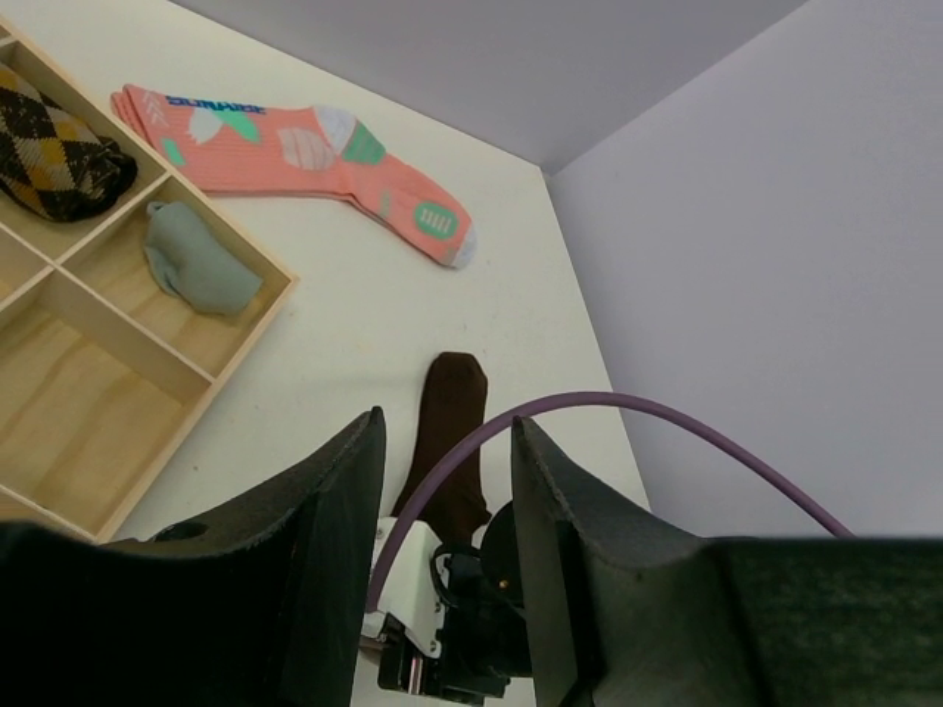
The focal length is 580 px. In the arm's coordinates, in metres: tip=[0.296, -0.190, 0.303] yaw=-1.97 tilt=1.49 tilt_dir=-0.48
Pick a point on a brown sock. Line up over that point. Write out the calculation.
Brown sock: at (457, 383)
Going straight down, the gripper lands at: (95, 581)
Offset right in the image ≈ 0.256 m
Offset up in the image ≈ 0.229 m
Image right, in the arm's axes = (cos(yaw), sin(yaw)) = (cos(-1.97), sin(-1.97)) = (-0.389, -0.921)
Image up, in the arm's axes = (-sin(yaw), cos(yaw)) = (0.921, -0.389)
Move = offset right × image right + offset up × image up = 0.256 × (-0.389, -0.921) + 0.229 × (0.921, -0.389) = (0.111, -0.325) m
Goal = tip + move = (0.296, -0.190) + (0.111, -0.325) = (0.407, -0.515) m
Length of the move = √(0.111² + (-0.325)²) = 0.343 m
Lined up before moving (within 0.02 m)? 0.343 ≥ 0.02, so no
